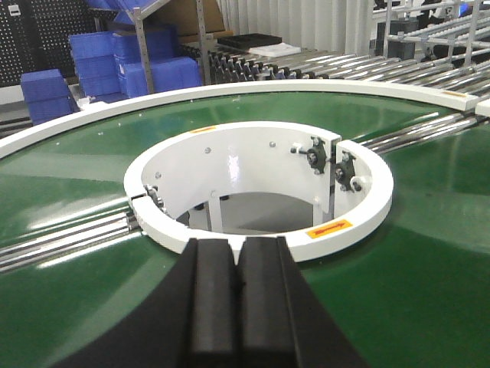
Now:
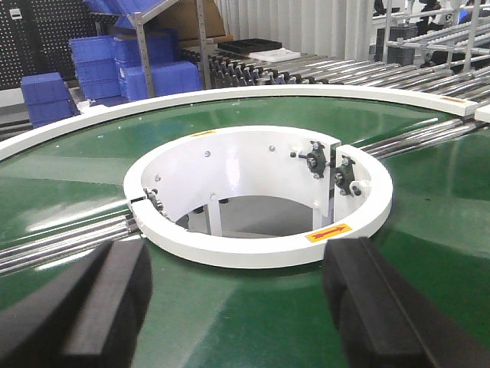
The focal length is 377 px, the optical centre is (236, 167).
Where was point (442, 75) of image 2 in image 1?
[443, 69]
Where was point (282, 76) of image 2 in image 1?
[282, 71]
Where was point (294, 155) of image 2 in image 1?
[294, 151]
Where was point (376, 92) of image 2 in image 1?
[377, 87]
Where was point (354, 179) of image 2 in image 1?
[354, 174]
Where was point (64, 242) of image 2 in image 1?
[65, 240]
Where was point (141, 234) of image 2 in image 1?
[141, 232]
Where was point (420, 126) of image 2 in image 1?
[421, 121]
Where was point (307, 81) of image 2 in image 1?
[307, 76]
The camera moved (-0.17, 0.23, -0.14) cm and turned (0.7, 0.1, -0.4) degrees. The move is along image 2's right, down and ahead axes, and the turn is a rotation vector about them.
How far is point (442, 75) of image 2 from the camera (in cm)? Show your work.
Same point in image 1: (443, 69)
Lens distortion: small
Without the rotation = (443, 69) rotated by (-0.7, -0.1, 0.4) degrees = (442, 75)
Parallax in x = 442 - 442 = 0 px, too small to triangulate
Estimated depth ≈ 187.3 cm
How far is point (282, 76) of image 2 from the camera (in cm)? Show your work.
Same point in image 1: (282, 71)
Lens distortion: small
Without the rotation = (282, 71) rotated by (-0.7, -0.1, 0.4) degrees = (282, 76)
Parallax in x = 282 - 282 = 0 px, too small to triangulate
Estimated depth ≈ 224.1 cm
